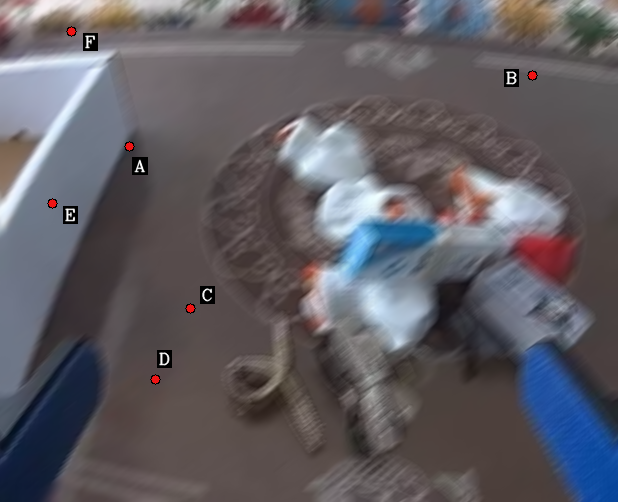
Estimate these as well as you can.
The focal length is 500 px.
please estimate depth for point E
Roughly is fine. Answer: 393 mm
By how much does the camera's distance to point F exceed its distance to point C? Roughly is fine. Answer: 582 mm
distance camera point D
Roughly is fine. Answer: 365 mm
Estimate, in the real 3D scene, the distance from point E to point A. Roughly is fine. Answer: 165 mm
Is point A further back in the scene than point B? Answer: no
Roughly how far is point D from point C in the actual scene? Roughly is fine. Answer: 69 mm
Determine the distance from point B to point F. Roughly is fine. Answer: 977 mm
